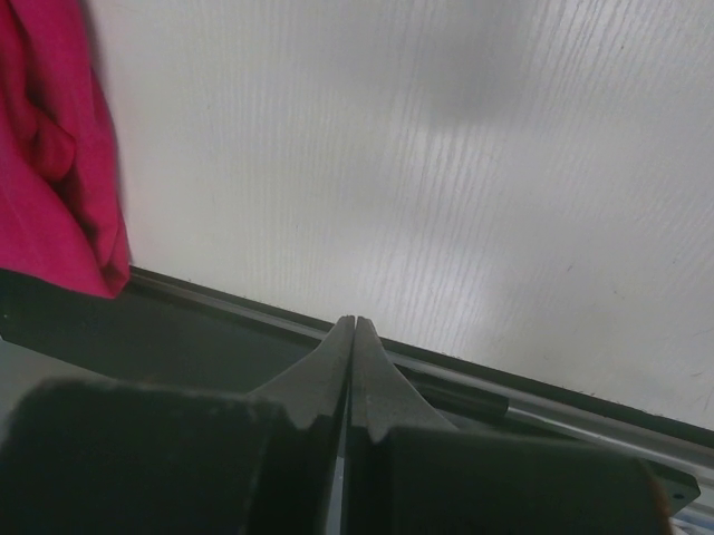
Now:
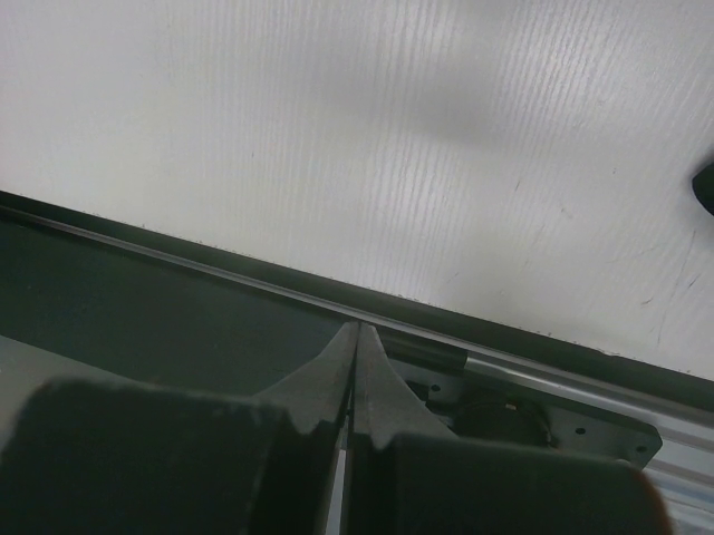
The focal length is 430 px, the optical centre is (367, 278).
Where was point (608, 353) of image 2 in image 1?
[651, 413]
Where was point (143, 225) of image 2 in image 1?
[190, 281]
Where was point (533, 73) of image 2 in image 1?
[598, 163]
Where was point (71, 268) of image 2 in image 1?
[123, 313]
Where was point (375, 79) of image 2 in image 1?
[427, 162]
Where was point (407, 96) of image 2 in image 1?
[461, 179]
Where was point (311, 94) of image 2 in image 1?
[360, 173]
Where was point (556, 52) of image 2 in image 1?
[625, 145]
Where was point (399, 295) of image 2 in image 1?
[443, 352]
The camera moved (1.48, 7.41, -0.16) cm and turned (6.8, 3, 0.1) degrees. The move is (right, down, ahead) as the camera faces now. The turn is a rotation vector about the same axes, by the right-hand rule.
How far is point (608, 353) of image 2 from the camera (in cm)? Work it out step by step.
Same point in image 1: (651, 413)
Lens distortion: small
With the camera's turn undone = (651, 413) rotated by (-6.8, -3, -0.1) degrees = (632, 465)
Shift in y = 465 - 353 = 112 px
Pixels from centre = 465 - 278 = 187 px
Depth = (focal length * move down - pixels from centre * move ahead) / shift = (430 * 7.41 - 187 * (-0.16)) / 112 = (3186.3 - (-29.92)) / 112 = 3216.22 / 112 = 28.7 cm
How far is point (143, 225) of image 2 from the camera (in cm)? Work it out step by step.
Same point in image 1: (190, 281)
Lens distortion: small
With the camera's turn undone = (190, 281) rotated by (-6.8, -3, -0.1) degrees = (162, 333)
Shift in y = 333 - 225 = 108 px
Pixels from centre = 333 - 278 = 55 px
Depth = (focal length * move down - pixels from centre * move ahead) / shift = (430 * 7.41 - 55 * (-0.16)) / 108 = (3186.3 - (-8.8)) / 108 = 3195.1 / 108 = 29.6 cm
